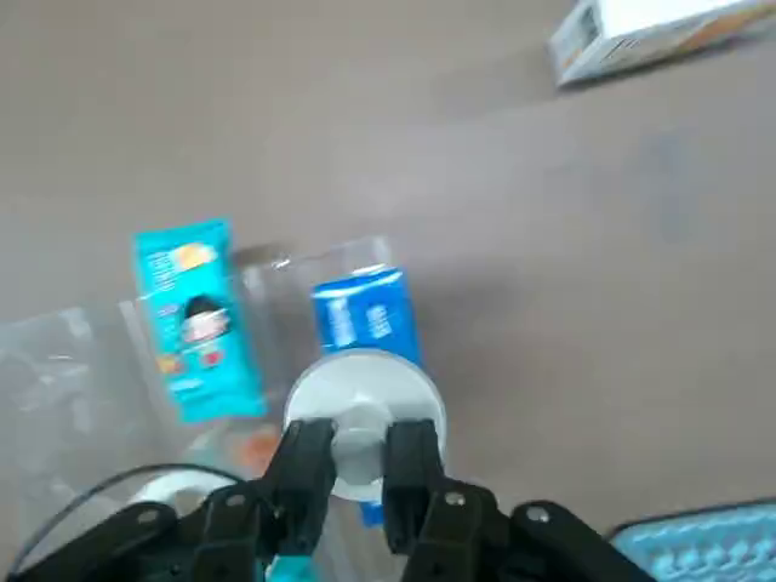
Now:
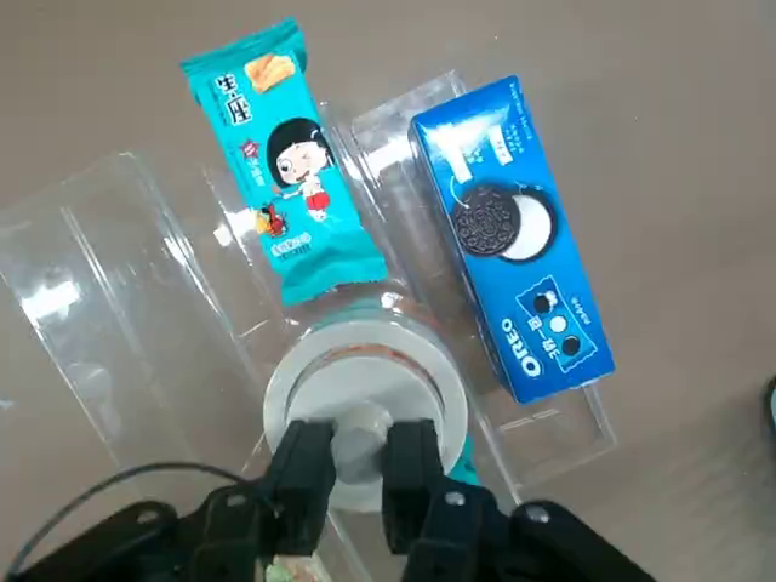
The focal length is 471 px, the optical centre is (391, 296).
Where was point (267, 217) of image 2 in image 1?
[170, 363]
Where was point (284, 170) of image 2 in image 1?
[191, 330]
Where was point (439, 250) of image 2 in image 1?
hidden
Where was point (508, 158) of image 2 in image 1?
[381, 333]
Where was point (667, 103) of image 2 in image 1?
[556, 285]
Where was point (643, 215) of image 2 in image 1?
[522, 372]
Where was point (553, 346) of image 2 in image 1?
hidden
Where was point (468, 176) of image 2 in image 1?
[349, 341]
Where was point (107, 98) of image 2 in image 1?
[98, 199]
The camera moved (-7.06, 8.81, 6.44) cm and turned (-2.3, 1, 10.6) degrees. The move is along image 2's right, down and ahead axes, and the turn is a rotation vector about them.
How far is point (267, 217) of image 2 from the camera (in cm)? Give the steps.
Match in image 1: (170, 363)
Lens distortion: small
Without the rotation = (170, 363) rotated by (2.3, -1, -10.6) degrees = (176, 385)
Shift in y = 385 - 217 = 168 px
Pixels from centre = 385 - 296 = 89 px
Depth = (focal length * move down - pixels from centre * move ahead) / shift = (471 * 8.81 - 89 * 6.44) / 168 = (4149.51 - 573.16) / 168 = 3576.35 / 168 = 21.3 cm
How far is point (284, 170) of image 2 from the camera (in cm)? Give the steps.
Match in image 1: (191, 330)
Lens distortion: small
Without the rotation = (191, 330) rotated by (2.3, -1, -10.6) degrees = (190, 348)
Shift in y = 348 - 170 = 178 px
Pixels from centre = 348 - 296 = 52 px
Depth = (focal length * move down - pixels from centre * move ahead) / shift = (471 * 8.81 - 52 * 6.44) / 178 = (4149.51 - 334.88) / 178 = 3814.63 / 178 = 21.4 cm
